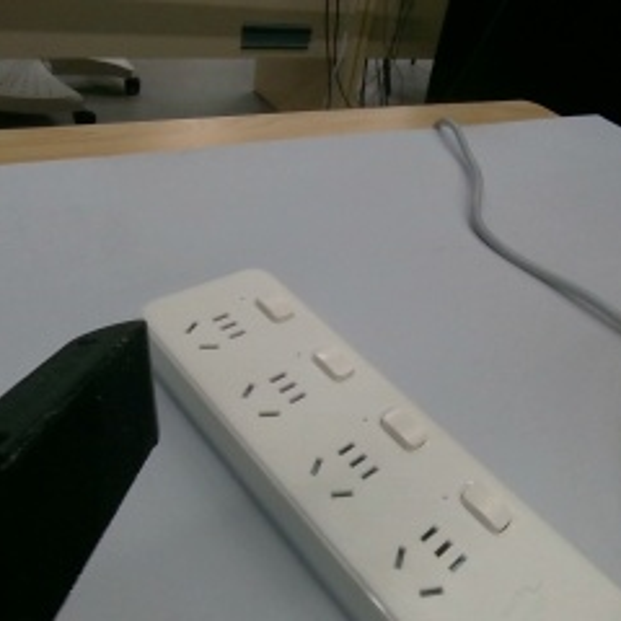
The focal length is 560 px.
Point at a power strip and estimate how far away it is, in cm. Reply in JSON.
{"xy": [425, 544], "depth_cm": 18.6}
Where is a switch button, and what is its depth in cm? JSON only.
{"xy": [482, 500], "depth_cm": 20.1}
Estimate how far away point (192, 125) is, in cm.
49.1
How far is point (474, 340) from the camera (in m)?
0.32
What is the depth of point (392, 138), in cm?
52.0
